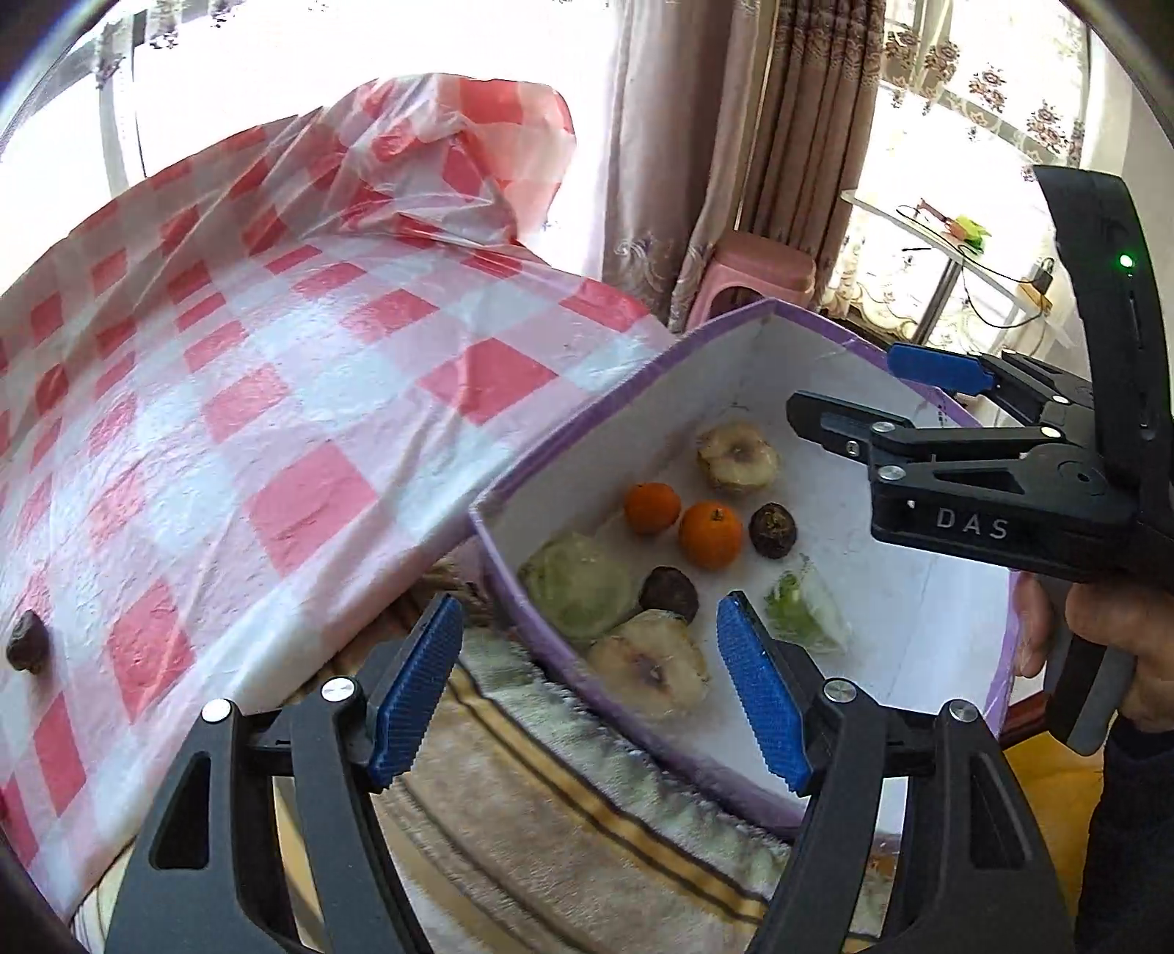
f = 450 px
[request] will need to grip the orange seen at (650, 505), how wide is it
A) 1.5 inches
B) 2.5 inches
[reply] A
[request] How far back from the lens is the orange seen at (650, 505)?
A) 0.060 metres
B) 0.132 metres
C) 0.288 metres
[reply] C
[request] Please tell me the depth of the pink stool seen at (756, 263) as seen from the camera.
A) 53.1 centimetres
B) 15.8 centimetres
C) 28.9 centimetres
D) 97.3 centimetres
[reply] D
